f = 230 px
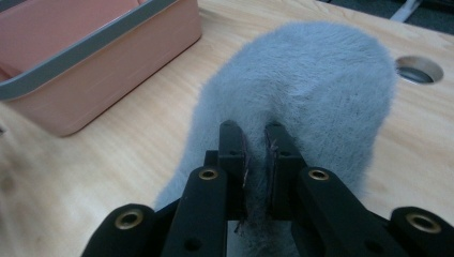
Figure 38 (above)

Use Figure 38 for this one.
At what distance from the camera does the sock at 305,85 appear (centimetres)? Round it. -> ~11 centimetres
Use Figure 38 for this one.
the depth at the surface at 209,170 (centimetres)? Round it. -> ~7 centimetres
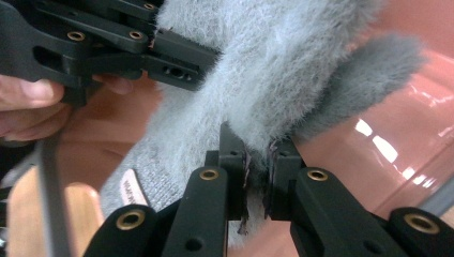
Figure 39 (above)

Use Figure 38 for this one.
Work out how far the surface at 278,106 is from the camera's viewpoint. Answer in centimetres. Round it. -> ~10 centimetres
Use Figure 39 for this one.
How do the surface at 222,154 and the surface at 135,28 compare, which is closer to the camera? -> The surface at 222,154
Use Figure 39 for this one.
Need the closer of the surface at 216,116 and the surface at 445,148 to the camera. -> The surface at 216,116
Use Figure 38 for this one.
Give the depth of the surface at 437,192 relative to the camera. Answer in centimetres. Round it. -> ~19 centimetres
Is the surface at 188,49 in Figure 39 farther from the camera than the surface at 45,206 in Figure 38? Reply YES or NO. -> NO
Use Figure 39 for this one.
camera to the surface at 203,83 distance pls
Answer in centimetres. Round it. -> ~11 centimetres
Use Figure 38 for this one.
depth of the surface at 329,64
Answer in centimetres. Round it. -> ~11 centimetres
